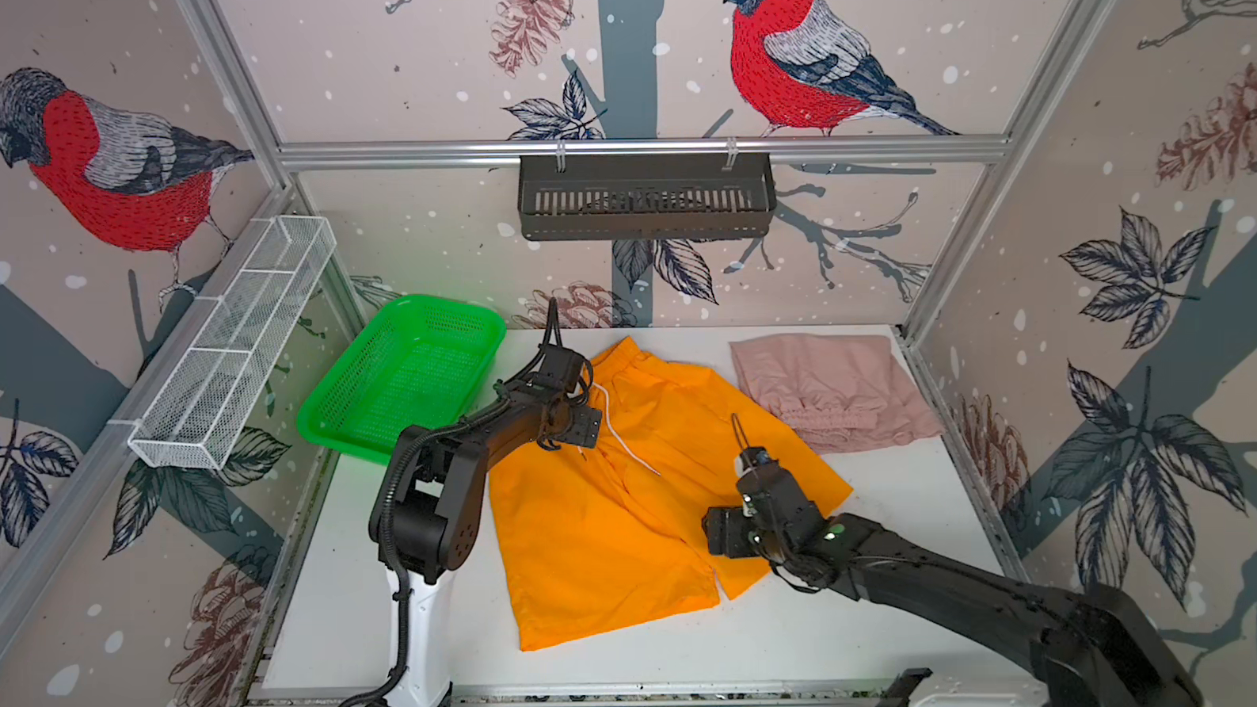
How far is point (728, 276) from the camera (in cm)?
117.2
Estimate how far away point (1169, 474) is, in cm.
68.0
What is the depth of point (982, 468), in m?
1.046
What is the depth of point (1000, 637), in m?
0.473
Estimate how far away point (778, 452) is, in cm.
99.8
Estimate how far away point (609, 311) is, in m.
1.232
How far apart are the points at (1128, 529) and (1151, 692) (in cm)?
39.7
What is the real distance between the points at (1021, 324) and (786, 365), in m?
0.380
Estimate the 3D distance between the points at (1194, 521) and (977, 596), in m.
0.385
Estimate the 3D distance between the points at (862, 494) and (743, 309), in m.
0.445
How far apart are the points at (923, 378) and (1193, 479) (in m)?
0.567
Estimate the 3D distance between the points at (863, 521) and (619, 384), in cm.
57.6
